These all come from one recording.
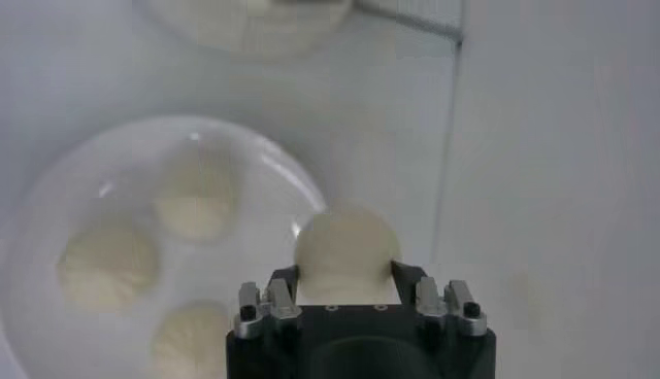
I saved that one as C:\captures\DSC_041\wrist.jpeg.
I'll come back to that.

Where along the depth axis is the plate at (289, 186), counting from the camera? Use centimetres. 38.7 cm
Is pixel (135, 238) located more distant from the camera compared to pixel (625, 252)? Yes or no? No
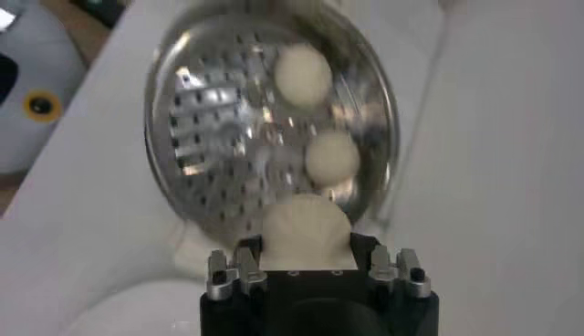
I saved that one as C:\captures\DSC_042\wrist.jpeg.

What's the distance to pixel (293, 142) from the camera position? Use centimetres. 39.9 cm
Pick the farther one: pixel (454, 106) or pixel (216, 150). Pixel (454, 106)
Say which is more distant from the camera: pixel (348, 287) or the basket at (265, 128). The basket at (265, 128)
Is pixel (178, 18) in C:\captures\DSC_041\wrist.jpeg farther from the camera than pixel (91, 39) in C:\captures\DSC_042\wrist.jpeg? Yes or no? No
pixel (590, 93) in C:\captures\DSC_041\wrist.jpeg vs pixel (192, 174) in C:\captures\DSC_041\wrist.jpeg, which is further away Pixel (590, 93) in C:\captures\DSC_041\wrist.jpeg
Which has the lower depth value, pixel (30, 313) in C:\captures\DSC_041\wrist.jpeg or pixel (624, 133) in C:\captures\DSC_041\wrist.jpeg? Pixel (30, 313) in C:\captures\DSC_041\wrist.jpeg
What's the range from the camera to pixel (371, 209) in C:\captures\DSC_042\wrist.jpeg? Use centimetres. 37.1 cm
